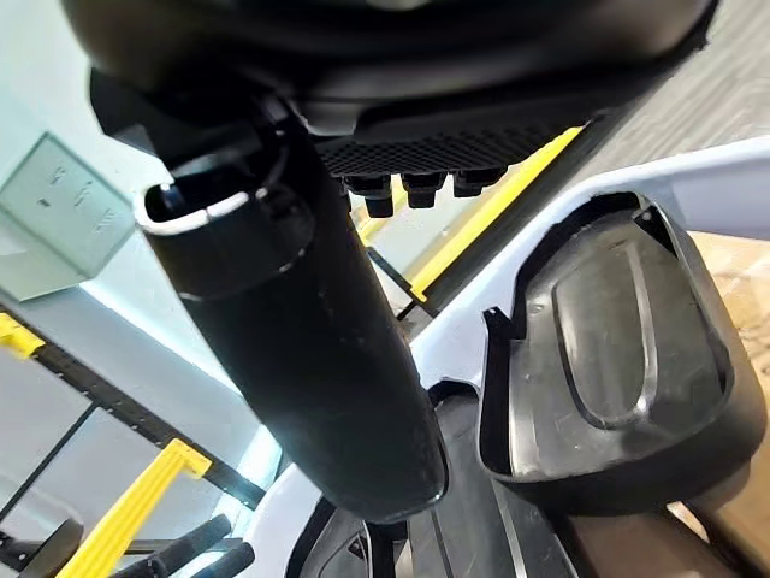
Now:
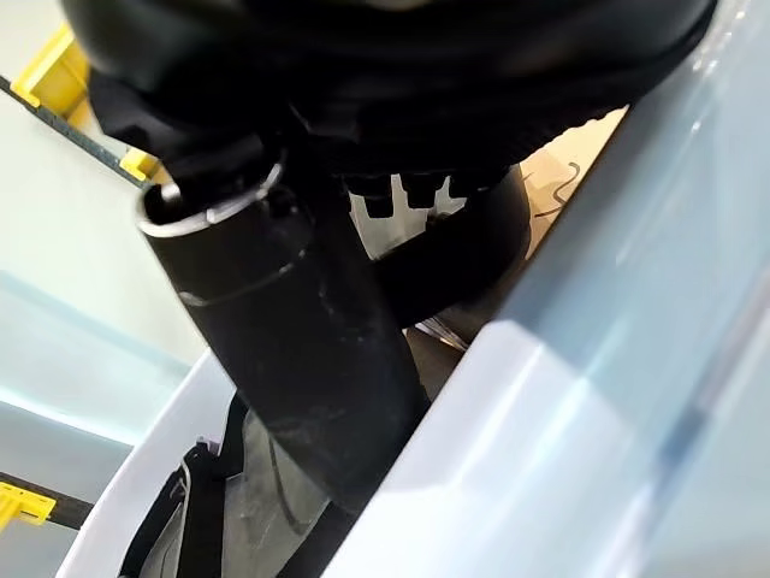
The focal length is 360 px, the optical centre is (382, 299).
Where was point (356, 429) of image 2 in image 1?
moved
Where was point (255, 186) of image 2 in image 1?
on the gripper
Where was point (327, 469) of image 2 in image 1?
on the gripper
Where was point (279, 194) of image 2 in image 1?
on the gripper
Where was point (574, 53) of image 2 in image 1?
on the gripper
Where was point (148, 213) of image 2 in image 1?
on the gripper
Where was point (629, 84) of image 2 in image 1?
on the gripper
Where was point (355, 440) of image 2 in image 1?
moved
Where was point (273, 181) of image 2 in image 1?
on the gripper
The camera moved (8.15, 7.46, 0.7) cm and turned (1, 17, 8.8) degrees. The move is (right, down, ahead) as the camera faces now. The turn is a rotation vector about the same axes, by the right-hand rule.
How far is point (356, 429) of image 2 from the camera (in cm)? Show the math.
Match in image 1: it moved, so can't triangulate
Estimated depth ~ 8.1 cm
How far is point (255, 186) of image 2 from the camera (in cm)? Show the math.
Match in image 1: it moves with the camera, so can't triangulate
Estimated depth ~ 6.4 cm
